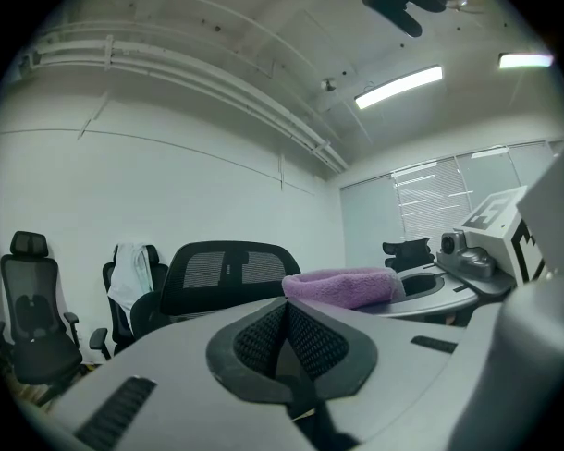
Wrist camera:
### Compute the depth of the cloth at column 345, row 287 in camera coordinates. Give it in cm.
Approximately 9.7 cm.

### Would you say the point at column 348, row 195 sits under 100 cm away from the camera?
No.

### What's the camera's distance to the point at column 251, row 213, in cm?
Approximately 156.6 cm.

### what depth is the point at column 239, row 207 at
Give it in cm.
Approximately 146.8 cm.

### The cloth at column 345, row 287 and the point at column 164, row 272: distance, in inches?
Approximately 50.4 in.

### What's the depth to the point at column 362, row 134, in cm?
Approximately 229.2 cm.

